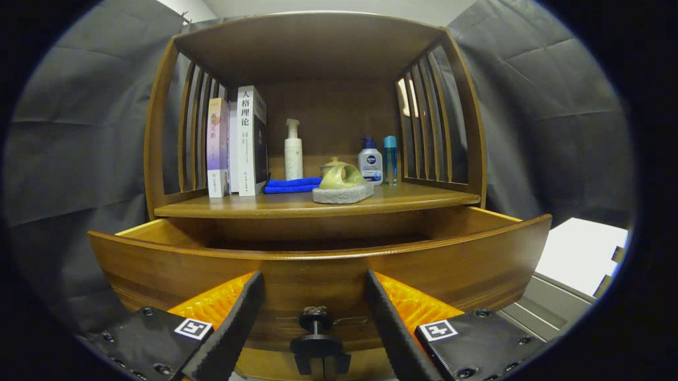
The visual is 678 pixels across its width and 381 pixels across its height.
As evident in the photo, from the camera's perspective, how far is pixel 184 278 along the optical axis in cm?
13.1

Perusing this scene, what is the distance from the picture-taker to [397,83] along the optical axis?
597mm

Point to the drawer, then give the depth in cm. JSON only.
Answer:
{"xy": [316, 268], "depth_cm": 14.0}

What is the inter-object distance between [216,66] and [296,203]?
0.46 meters

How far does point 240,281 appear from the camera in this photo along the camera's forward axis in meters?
0.12

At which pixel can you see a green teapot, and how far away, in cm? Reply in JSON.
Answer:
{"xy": [341, 175], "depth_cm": 32.4}

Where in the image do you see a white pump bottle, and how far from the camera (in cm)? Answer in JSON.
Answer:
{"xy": [293, 152], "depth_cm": 51.4}

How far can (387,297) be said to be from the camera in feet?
0.35

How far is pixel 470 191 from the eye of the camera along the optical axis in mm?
335

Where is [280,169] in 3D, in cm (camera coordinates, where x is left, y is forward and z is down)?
(16.7, 61.0, -7.1)

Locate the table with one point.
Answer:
[263, 205]

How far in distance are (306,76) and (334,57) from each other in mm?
140

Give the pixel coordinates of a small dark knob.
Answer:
[316, 321]

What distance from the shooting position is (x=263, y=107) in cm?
50.4

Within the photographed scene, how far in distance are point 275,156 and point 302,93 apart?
0.785 feet

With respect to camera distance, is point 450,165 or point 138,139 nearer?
point 450,165

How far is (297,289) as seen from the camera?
140mm

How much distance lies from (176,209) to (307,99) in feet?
1.69

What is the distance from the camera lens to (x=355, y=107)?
2.057 feet

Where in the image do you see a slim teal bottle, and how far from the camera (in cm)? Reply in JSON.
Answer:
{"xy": [390, 159], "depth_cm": 56.6}

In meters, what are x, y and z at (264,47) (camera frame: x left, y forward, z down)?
(0.155, 0.357, -0.364)

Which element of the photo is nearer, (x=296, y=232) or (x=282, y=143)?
(x=296, y=232)

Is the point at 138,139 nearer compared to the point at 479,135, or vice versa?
the point at 479,135
